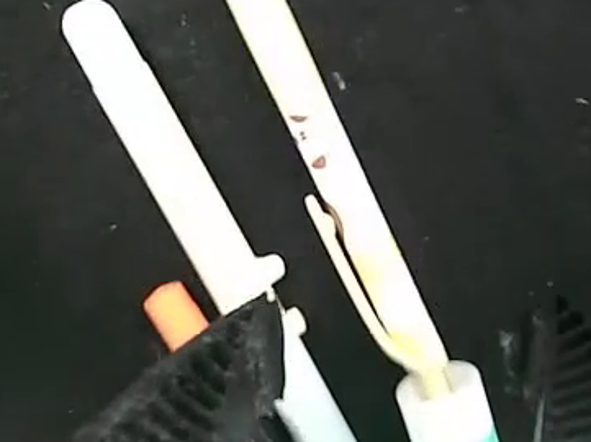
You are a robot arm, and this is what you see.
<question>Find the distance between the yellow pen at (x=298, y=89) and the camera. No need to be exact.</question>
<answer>That's 16 centimeters.</answer>
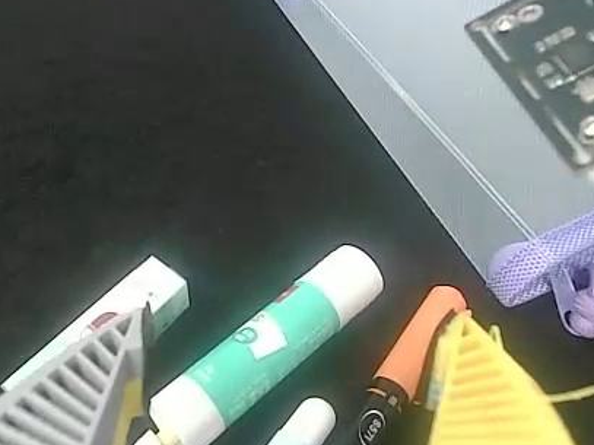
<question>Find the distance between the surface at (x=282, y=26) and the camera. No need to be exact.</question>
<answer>That's 31 centimeters.</answer>
